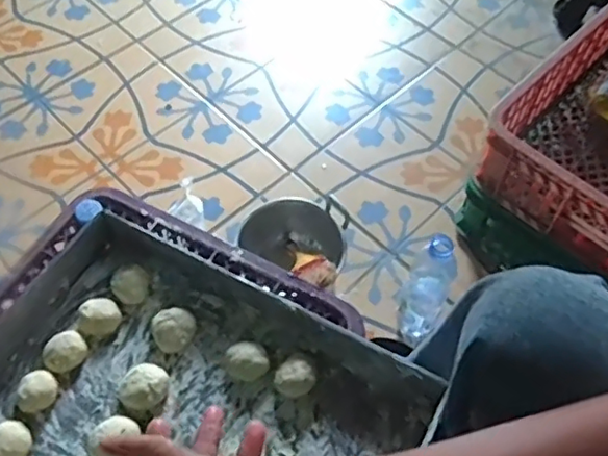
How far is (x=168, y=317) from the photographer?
68.2 cm

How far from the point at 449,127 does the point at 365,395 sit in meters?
0.745

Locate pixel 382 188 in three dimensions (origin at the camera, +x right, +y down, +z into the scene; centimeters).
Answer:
(14.9, -7.4, 116.5)

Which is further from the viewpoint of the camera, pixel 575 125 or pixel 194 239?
pixel 575 125

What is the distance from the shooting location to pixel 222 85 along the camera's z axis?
131.2cm

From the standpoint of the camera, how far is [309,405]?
0.655 m

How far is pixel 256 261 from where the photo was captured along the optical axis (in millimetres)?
756

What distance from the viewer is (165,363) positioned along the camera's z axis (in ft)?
2.232

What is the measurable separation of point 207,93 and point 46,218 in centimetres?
42.2

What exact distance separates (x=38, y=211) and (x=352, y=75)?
69.6 centimetres

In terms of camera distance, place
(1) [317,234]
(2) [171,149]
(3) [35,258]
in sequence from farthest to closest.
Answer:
(2) [171,149], (1) [317,234], (3) [35,258]

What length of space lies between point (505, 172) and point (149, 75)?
0.785m

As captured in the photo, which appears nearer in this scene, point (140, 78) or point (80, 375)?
point (80, 375)

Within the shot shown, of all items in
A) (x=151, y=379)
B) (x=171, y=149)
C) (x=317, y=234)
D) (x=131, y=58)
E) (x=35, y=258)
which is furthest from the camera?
(x=131, y=58)

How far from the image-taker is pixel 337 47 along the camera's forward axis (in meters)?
1.399

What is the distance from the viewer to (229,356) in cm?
66.6

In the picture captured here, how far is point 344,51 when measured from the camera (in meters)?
1.392

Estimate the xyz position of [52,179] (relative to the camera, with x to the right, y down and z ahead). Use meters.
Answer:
(-0.474, -0.091, 1.163)

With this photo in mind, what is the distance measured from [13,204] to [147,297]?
54.4cm

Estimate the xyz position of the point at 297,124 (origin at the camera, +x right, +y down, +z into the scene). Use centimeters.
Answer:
(-1.4, -21.2, 126.2)

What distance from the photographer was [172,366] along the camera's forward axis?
0.678 meters

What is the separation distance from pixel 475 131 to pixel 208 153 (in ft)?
1.763

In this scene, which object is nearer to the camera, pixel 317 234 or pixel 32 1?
pixel 317 234
